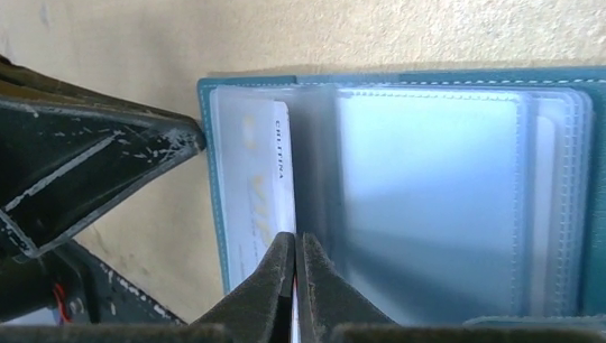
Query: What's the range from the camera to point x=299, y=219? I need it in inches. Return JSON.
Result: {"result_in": 6.7}
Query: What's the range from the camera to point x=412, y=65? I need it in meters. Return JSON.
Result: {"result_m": 0.133}
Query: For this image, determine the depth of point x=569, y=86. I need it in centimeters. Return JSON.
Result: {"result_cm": 10.4}
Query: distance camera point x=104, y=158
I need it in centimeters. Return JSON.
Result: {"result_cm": 19.3}
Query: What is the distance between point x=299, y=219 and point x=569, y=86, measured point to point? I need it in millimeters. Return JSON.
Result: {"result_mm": 94}
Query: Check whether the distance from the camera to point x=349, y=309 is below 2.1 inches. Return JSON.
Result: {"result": false}
